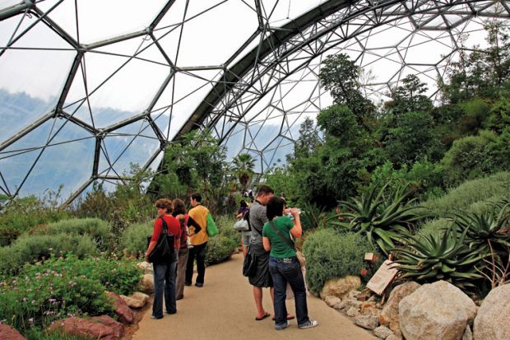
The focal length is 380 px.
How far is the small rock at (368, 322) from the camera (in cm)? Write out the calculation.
Edge pixels: (354, 320), (378, 323)
True size ≈ 32.7 cm
Size in pixels = √((378 - 354)² + (323 - 320)²) = 24 px
Depth = focal length · true size / size in pixels = 380 · 32.7 / 24 = 517.8 cm
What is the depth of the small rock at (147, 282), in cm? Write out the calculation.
Edge pixels: (148, 273), (148, 294)
True size ≈ 39.9 cm
Size in pixels = 294 - 273 = 21 px
Depth = focal length · true size / size in pixels = 380 · 39.9 / 21 = 722.0 cm
